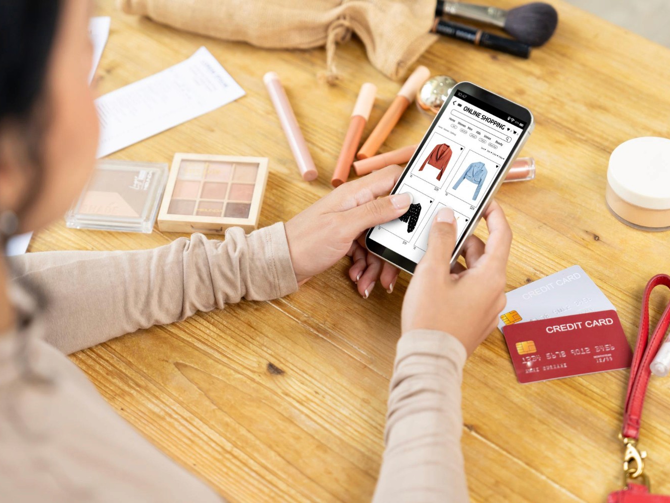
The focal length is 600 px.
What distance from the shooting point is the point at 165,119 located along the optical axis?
2.80 feet

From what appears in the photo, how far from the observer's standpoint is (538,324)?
2.09ft

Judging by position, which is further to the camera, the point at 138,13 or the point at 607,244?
the point at 138,13

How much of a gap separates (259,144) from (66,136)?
470 mm

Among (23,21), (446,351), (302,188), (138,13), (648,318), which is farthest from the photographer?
(138,13)

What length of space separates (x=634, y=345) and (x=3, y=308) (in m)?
0.58

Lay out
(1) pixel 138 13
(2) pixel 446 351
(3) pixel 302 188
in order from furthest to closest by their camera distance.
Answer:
(1) pixel 138 13 → (3) pixel 302 188 → (2) pixel 446 351

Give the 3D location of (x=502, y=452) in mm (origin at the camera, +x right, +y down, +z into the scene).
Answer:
(155, 187, 560)

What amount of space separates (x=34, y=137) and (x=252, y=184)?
0.44 metres

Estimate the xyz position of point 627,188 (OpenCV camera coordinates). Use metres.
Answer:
(0.33, -0.07, 0.68)

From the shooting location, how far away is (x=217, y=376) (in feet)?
2.02

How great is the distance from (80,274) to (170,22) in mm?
498

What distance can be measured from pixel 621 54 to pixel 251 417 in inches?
28.7

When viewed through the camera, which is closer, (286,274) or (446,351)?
(446,351)

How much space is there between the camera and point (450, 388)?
52 cm

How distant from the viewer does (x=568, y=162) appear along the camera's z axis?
2.56ft

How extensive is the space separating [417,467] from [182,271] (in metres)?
0.32

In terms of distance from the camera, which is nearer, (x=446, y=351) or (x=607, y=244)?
(x=446, y=351)

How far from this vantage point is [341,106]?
2.82 feet

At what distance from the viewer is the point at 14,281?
0.60 metres

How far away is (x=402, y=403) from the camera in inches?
20.3

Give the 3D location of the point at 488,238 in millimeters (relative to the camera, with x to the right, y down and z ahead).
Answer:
(161, -14, 631)

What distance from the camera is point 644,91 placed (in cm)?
84
